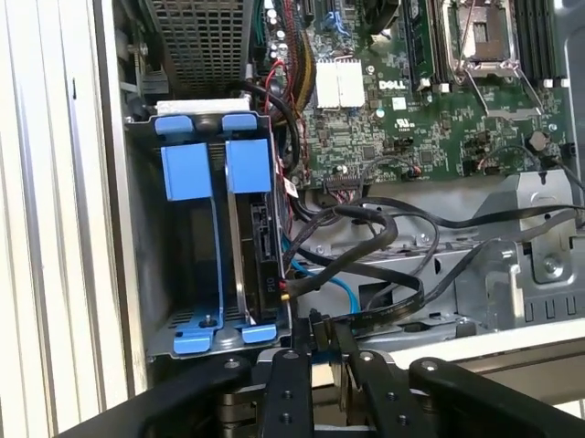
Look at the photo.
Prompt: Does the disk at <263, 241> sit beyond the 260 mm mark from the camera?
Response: No.

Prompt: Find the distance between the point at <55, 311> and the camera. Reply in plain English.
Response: Its depth is about 305 mm.

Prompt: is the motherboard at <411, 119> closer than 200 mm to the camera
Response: No.

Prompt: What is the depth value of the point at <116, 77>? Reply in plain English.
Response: It's 160 mm away.

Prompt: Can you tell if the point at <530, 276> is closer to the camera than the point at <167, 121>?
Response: No.

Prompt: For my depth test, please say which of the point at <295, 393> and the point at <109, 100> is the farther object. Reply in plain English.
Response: The point at <109, 100>, I'd say.

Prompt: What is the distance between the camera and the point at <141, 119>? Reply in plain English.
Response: Looks like 194 mm.

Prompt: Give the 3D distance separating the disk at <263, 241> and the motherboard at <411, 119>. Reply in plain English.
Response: Roughly 237 mm.

